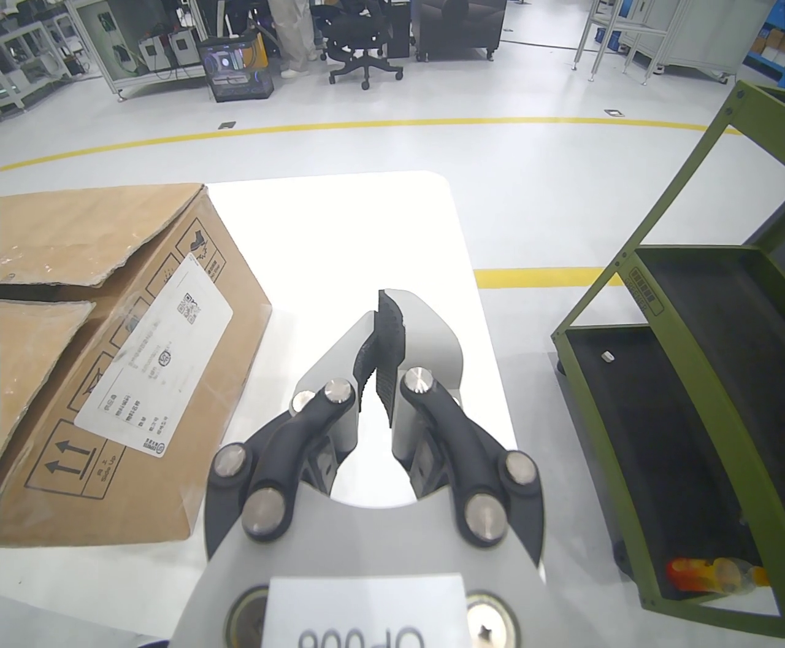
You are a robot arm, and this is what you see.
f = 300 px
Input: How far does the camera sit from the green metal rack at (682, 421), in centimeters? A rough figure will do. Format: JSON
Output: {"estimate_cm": 67}
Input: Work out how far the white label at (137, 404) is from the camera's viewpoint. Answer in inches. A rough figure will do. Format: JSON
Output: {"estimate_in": 7}
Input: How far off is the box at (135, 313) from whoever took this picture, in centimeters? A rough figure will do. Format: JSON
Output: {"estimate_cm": 18}
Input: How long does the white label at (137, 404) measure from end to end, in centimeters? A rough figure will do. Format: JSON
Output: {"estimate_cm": 13}
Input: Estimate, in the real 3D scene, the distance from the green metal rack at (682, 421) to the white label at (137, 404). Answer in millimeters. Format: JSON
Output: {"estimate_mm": 1073}
